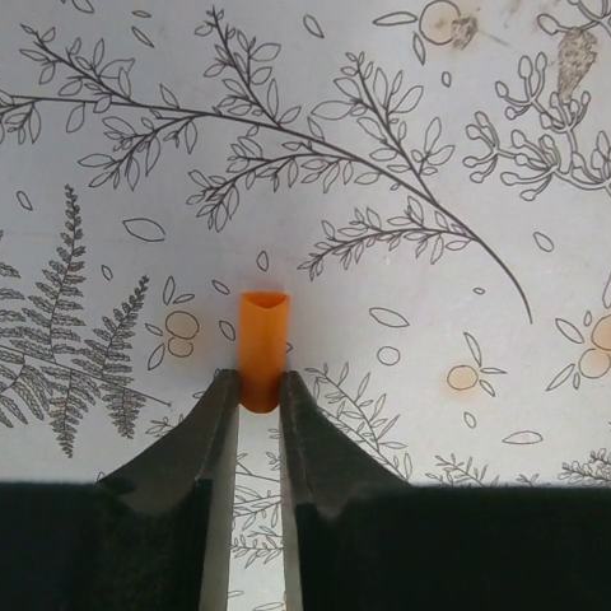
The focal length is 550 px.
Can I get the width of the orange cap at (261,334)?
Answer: 0.5 in
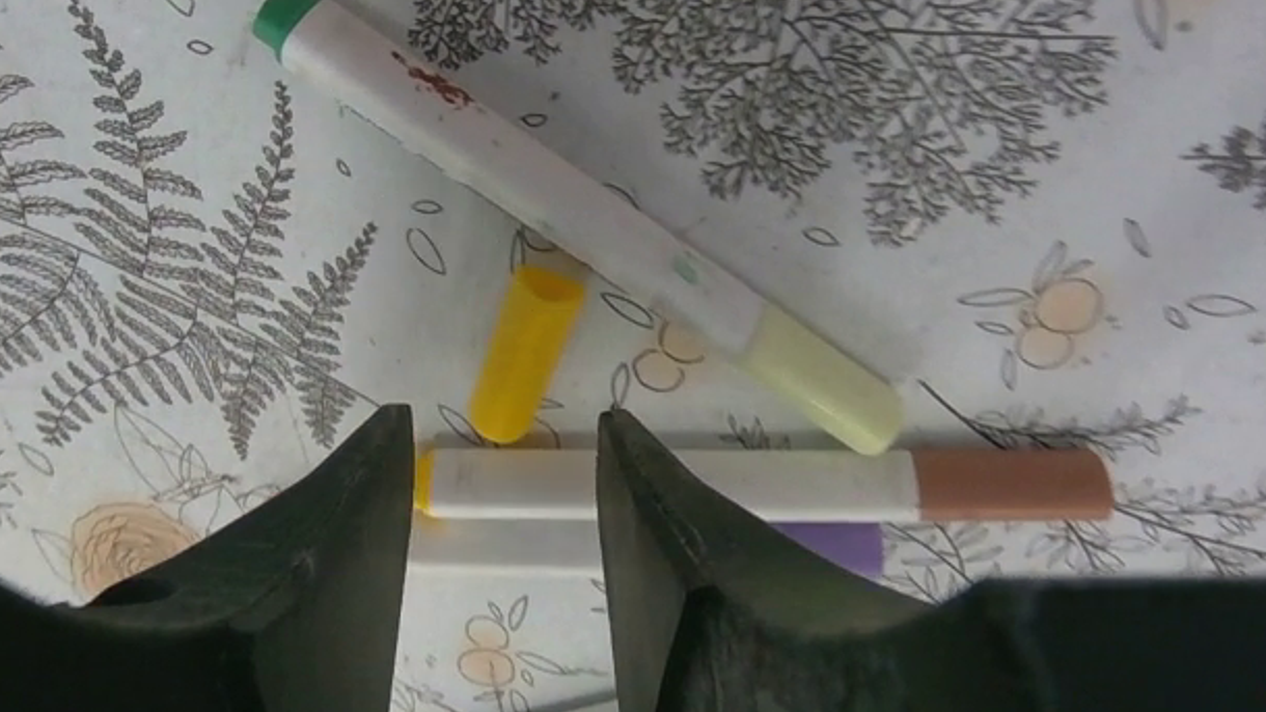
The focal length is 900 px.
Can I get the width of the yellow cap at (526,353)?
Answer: 0.5 in
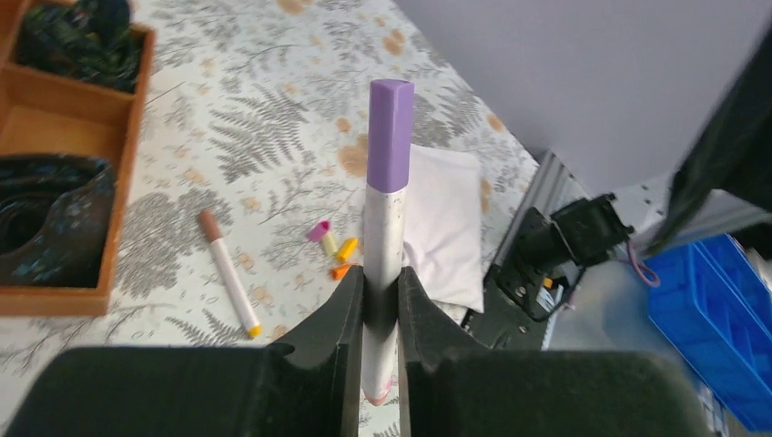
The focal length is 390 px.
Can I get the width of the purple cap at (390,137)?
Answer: 0.5 in
